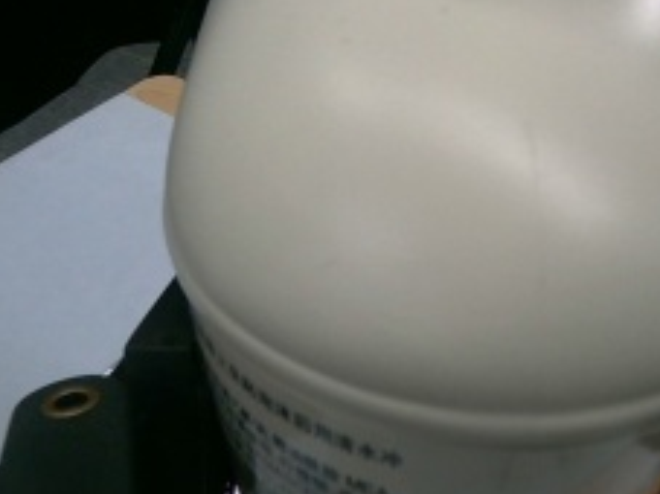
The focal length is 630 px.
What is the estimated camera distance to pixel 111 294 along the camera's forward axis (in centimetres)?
37.5

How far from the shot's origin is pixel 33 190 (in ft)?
1.443

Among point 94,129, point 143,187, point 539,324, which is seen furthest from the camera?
point 94,129

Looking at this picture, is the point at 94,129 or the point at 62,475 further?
the point at 94,129

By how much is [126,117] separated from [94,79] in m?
1.108

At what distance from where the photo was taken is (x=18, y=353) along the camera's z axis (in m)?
0.351

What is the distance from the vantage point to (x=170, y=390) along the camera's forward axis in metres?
0.076

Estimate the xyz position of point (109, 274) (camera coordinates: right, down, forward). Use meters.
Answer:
(-0.131, 0.016, 0.385)

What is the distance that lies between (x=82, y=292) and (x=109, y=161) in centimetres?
11.8

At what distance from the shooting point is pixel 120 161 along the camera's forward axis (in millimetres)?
456

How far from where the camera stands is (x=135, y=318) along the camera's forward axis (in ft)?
1.190

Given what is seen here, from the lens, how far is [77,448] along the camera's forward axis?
0.063 meters

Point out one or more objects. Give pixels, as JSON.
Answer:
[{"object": "cream pump bottle", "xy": [484, 219]}]

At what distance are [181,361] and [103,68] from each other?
155.9 centimetres

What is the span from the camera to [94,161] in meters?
0.457

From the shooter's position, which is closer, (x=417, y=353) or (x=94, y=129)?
(x=417, y=353)

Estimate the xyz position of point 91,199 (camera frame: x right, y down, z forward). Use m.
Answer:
(-0.158, -0.032, 0.431)
